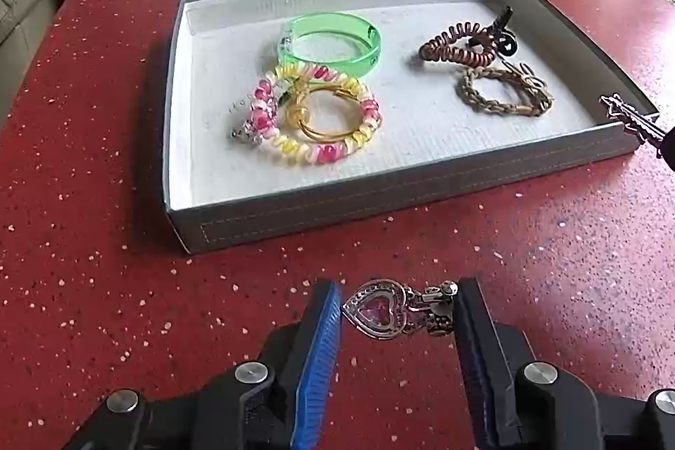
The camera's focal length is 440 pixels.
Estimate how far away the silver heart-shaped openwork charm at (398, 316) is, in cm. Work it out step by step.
Actual span ≈ 1.6 cm
Edge pixels: (398, 336), (399, 282)
Span in pixels = √((399 - 398)² + (336 - 282)²) = 54 px
Distance = focal length × actual span / span in pixels = 440 × 1.6 / 54 = 13.0 cm
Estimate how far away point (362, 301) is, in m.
0.127
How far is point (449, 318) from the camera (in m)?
0.123
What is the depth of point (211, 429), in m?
0.061
